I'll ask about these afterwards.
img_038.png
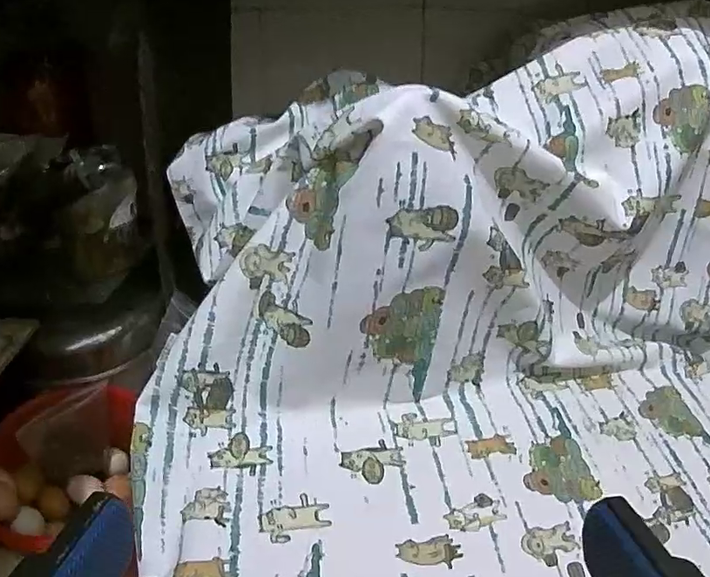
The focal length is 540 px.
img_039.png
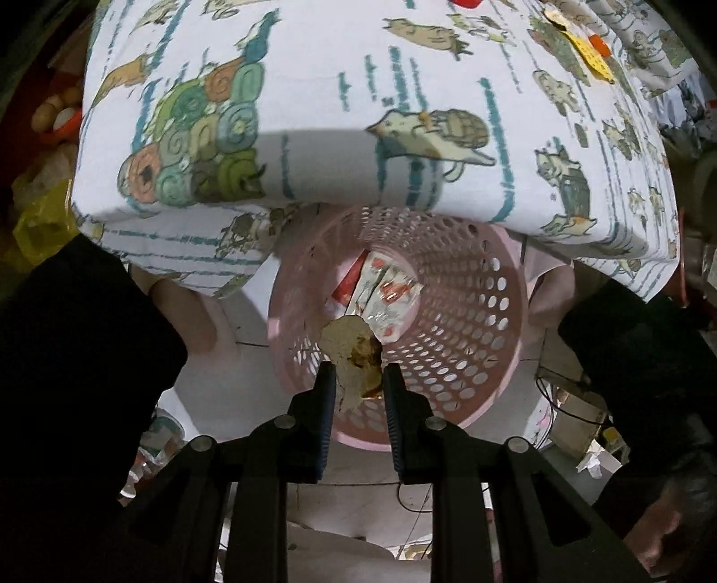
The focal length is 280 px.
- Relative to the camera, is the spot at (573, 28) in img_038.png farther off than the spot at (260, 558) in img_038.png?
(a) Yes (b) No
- a
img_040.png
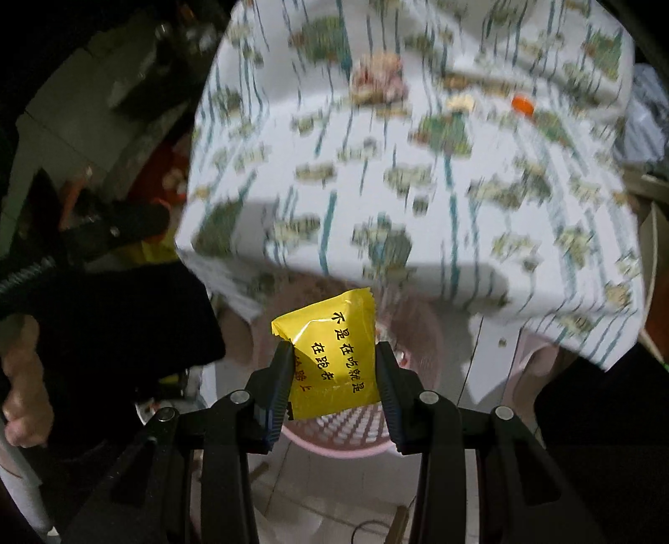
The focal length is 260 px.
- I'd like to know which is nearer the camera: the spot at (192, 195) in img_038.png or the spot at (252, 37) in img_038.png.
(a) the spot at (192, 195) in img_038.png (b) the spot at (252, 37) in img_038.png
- a
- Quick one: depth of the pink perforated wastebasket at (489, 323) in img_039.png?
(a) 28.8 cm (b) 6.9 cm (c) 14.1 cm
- a
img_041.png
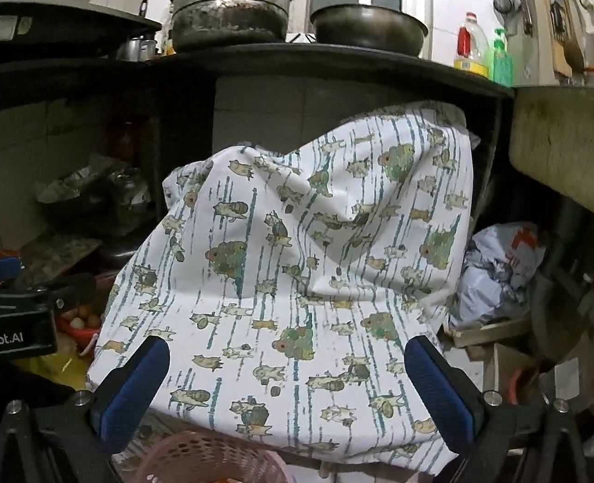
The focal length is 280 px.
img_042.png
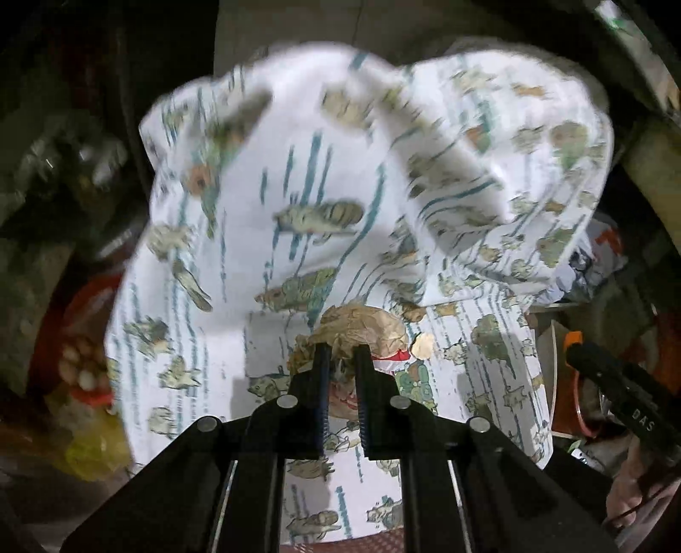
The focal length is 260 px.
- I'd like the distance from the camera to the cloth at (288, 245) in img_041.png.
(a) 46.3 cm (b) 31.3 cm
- a
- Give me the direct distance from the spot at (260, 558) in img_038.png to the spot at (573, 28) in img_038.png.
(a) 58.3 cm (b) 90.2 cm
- a
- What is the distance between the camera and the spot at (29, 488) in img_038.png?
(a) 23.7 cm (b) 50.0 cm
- b
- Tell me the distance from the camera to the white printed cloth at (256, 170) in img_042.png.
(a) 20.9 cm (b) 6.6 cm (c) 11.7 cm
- c
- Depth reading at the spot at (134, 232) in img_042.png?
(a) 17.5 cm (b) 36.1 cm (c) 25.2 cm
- b
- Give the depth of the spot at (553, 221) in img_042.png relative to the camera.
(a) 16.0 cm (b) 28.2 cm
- b
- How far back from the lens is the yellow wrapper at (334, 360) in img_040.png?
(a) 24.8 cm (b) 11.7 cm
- b
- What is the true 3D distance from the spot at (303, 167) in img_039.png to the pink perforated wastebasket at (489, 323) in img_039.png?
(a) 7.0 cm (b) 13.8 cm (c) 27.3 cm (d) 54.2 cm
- c
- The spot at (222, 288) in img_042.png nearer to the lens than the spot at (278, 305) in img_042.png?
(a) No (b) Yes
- b
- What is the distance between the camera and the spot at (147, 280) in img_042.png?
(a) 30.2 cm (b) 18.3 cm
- b
